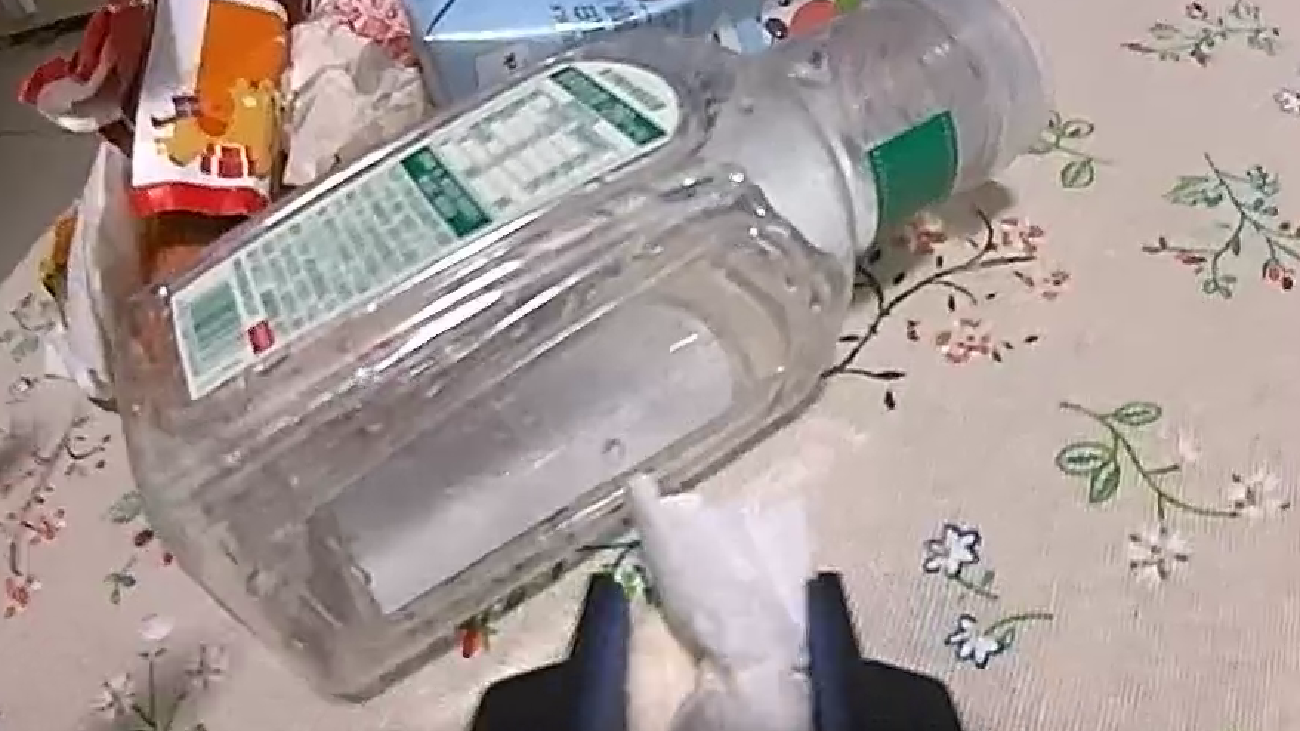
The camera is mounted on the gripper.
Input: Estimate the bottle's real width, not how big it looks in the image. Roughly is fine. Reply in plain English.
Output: Approximately 7 centimeters.
